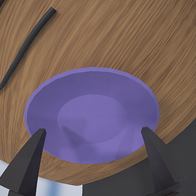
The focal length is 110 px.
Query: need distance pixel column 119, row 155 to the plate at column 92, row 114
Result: 9 centimeters.
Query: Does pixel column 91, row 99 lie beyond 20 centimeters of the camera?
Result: No.
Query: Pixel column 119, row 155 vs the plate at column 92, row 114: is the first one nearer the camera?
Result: No.
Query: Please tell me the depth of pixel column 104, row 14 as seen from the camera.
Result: 7 centimeters.
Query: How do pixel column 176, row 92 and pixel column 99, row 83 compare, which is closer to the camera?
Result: Pixel column 99, row 83.
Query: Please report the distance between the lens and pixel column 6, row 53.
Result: 8 centimeters.
